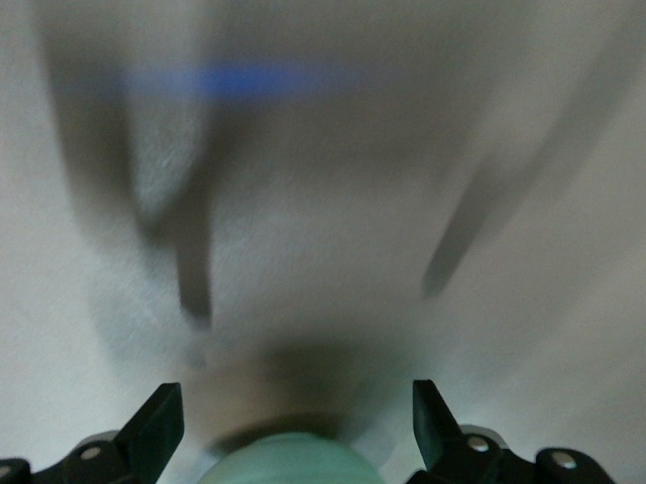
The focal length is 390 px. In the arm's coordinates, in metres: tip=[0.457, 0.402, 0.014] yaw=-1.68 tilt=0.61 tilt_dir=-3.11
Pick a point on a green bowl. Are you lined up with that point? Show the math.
Green bowl: pixel (287, 459)
Spot straight below the gripper: (297, 345)
Error right in the picture ≈ -0.009 m
Error up in the picture ≈ -0.060 m
Picture right, in the arm's axes = (cos(yaw), sin(yaw)) = (cos(-1.68), sin(-1.68)) = (-0.109, -0.994)
Picture up, in the arm's axes = (-sin(yaw), cos(yaw)) = (0.994, -0.109)
Move = error right · picture right + error up · picture up = -0.009 · (-0.109, -0.994) + (-0.060) · (0.994, -0.109) = (-0.059, 0.015) m
Goal = tip + move = (0.457, 0.402) + (-0.059, 0.015) = (0.398, 0.417) m
Length of the move = √((-0.059)² + 0.015²) = 0.061 m
Lined up (within 0.02 m)? 0.061 ≥ 0.02, so no
